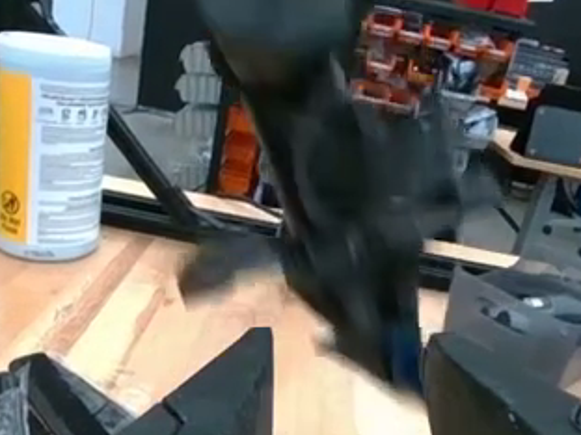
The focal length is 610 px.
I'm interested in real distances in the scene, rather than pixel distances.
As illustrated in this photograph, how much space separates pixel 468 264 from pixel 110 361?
485 mm

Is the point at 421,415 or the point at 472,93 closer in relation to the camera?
the point at 421,415

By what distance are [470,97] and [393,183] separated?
82.70 inches

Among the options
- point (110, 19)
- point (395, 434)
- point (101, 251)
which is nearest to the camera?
point (395, 434)

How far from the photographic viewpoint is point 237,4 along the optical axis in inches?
9.60

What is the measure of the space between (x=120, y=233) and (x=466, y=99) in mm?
1785

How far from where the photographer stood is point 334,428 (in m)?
0.45

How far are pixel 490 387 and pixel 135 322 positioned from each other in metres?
0.49

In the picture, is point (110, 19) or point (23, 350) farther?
point (110, 19)

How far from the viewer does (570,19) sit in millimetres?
4467

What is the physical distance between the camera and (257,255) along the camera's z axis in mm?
274

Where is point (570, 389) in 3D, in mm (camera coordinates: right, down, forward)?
(268, 165, 565)

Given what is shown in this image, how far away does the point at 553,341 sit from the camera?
1.736 ft

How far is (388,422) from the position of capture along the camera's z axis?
1.530 feet

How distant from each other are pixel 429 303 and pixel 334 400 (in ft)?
0.81

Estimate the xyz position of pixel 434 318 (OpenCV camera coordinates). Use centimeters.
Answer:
(15.8, 11.2, 65.6)

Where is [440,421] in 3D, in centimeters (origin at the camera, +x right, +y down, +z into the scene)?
(2.4, 3.2, 9.3)

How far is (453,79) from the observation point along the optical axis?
2224mm

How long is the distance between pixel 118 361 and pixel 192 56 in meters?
2.58

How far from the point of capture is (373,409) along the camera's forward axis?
1.570 ft

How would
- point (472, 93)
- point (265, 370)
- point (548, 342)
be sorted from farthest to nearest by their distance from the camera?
point (472, 93)
point (548, 342)
point (265, 370)

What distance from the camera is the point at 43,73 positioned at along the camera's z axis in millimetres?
550

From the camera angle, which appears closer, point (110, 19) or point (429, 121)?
point (429, 121)
